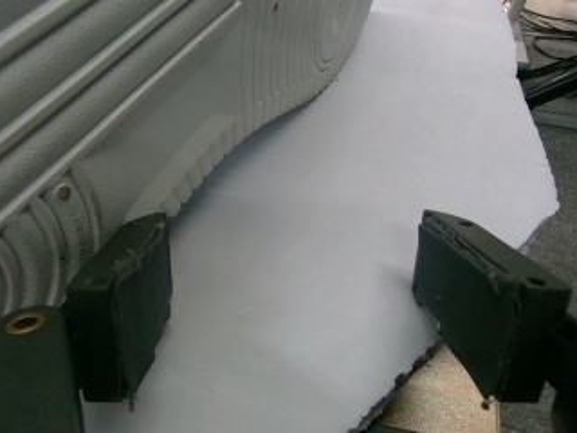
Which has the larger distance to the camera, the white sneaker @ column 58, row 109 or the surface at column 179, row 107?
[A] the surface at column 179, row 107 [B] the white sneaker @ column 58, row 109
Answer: [A]
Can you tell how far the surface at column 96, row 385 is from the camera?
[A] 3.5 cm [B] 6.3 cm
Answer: [B]
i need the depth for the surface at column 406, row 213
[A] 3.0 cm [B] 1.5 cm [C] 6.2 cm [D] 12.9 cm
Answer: [D]
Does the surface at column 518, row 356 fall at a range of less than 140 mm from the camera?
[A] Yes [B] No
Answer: [A]
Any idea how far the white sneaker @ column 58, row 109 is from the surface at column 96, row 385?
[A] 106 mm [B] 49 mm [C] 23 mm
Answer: [B]
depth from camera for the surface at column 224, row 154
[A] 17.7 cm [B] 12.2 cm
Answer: [B]
